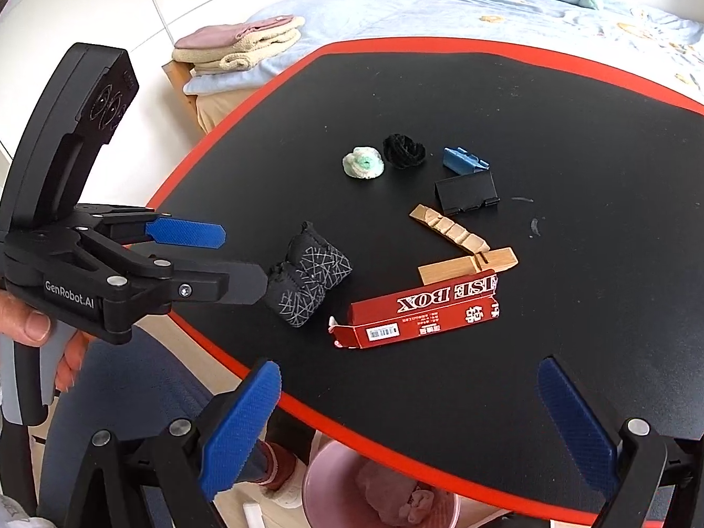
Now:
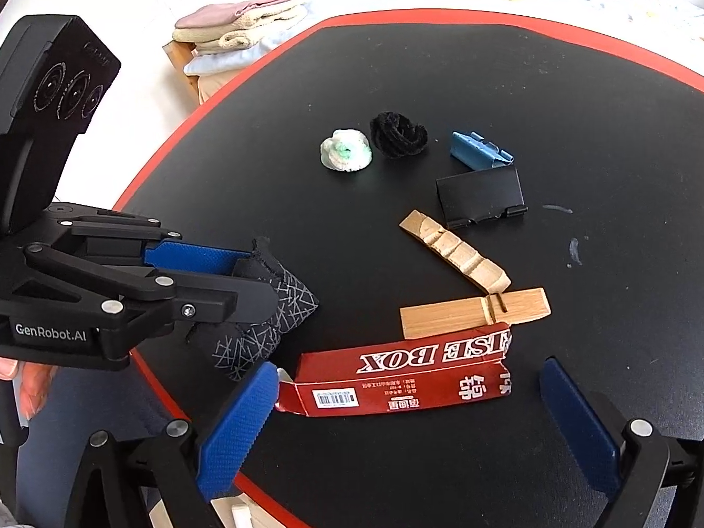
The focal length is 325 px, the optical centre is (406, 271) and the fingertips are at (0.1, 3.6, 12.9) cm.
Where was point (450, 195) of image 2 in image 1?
[445, 192]
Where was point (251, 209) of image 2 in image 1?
[291, 207]
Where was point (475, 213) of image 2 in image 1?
[463, 204]
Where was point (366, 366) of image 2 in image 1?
[403, 306]
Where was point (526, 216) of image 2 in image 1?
[499, 205]
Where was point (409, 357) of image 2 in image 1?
[432, 297]
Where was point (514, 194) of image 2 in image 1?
[490, 190]
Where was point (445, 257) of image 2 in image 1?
[443, 234]
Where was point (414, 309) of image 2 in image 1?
[427, 266]
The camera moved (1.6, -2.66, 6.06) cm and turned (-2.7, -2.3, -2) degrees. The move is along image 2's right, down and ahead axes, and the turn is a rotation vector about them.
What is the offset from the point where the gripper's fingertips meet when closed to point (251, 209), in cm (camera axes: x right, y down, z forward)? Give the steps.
In image 1: (291, 207)
Lens distortion: too large to triangulate
Depth ≈ 18.7 cm
Right of the camera ≈ -9.9 cm
Down from the camera ≈ -3.9 cm
From the fingertips = (right, down, depth) - fingertips = (-9.9, -3.9, 18.7) - (0.1, 3.6, 12.9) = (-10.0, -7.5, 5.8) cm
Would closing now pinch that exact spot? no
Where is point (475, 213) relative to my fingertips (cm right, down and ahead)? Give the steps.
In image 1: (463, 204)
Lens distortion: too large to triangulate
Depth ≈ 14.8 cm
Right of the camera = (x - centre x) · depth / focal length = (475 - 406) · 14.8 / 325 = 3.1 cm
Down from the camera = (y - centre y) · depth / focal length = (213 - 271) · 14.8 / 325 = -2.6 cm
From the fingertips = (right, down, depth) - fingertips = (3.1, -2.6, 14.8) - (0.1, 3.6, 12.9) = (3.0, -6.2, 1.9) cm
Would closing now pinch that exact spot? no
